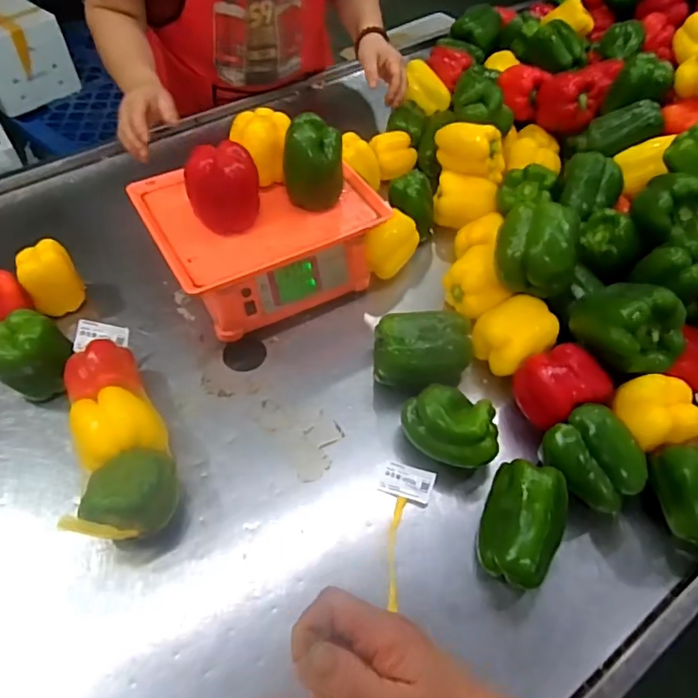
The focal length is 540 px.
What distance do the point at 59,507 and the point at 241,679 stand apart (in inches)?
10.89

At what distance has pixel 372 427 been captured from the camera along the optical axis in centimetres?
66.9

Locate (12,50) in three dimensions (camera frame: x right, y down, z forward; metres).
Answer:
(-1.251, -1.109, 2.002)

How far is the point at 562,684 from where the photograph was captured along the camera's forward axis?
1.668 feet

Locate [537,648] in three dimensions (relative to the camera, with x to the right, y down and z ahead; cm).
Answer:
(18.5, 29.3, 52.7)

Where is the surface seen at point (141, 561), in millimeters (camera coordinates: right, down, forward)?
(-219, 225, 569)

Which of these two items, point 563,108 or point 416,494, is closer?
point 416,494

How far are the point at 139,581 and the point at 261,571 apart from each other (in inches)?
4.92

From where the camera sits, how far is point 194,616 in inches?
21.20

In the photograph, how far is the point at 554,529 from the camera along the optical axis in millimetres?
545

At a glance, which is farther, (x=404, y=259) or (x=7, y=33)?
(x=7, y=33)

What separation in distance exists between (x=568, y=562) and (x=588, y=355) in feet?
0.776

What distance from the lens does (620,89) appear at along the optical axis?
869mm

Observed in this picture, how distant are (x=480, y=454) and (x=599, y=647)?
21.3cm

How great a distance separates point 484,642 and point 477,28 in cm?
117.2

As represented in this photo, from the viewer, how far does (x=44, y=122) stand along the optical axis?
6.901 feet

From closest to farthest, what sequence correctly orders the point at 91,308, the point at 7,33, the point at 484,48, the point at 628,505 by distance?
1. the point at 628,505
2. the point at 91,308
3. the point at 484,48
4. the point at 7,33

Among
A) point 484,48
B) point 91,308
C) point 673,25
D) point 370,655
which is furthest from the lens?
point 484,48

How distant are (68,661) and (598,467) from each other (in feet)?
1.840

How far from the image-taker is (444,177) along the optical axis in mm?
852

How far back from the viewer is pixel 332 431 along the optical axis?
0.665m

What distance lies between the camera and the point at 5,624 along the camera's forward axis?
0.528 m

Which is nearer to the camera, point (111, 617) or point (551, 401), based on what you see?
point (111, 617)
